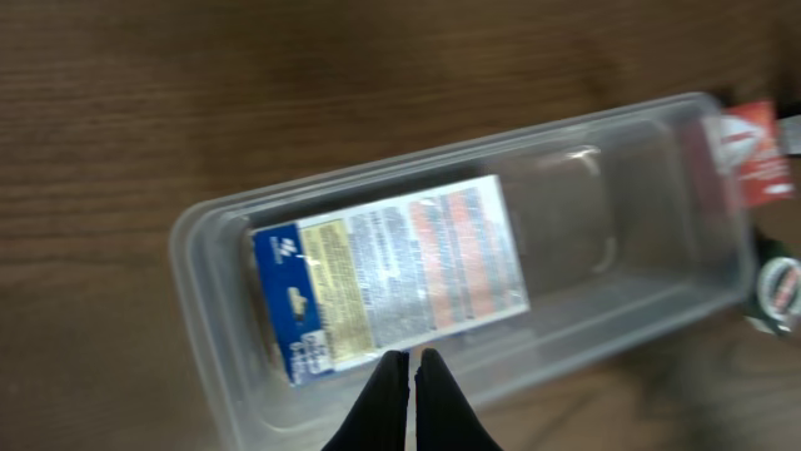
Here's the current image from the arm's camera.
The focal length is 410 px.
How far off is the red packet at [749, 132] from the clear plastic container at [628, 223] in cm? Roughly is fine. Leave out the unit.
12
